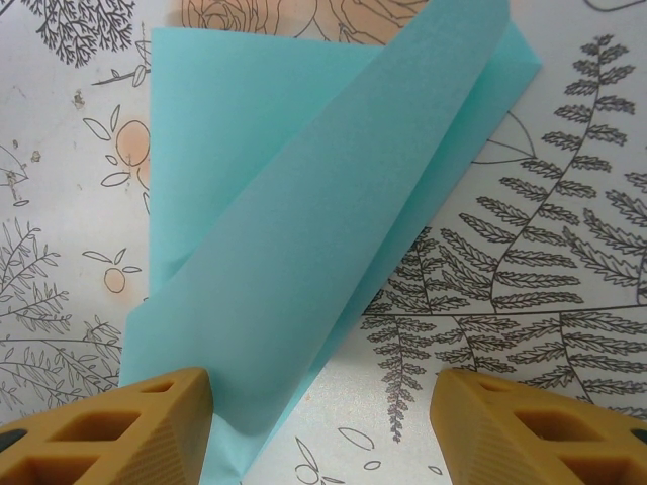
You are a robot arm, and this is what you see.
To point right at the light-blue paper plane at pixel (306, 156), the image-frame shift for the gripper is up.
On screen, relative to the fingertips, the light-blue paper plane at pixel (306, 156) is higher.
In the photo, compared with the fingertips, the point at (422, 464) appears lower.
